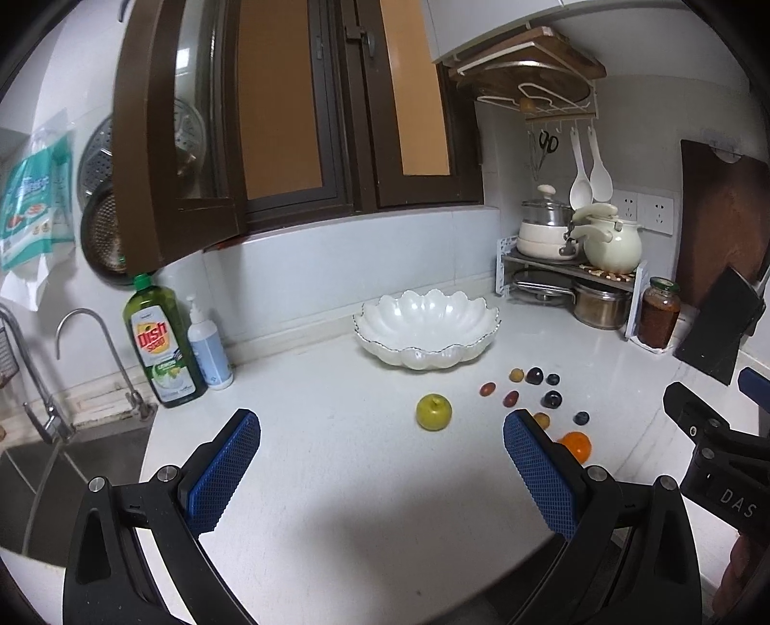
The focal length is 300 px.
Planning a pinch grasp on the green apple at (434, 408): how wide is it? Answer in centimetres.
Approx. 4.6 centimeters
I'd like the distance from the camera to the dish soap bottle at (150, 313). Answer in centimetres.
Approx. 38.7 centimeters
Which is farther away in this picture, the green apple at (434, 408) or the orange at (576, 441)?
The green apple
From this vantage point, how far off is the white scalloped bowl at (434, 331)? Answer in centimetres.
Approx. 63.4 centimeters
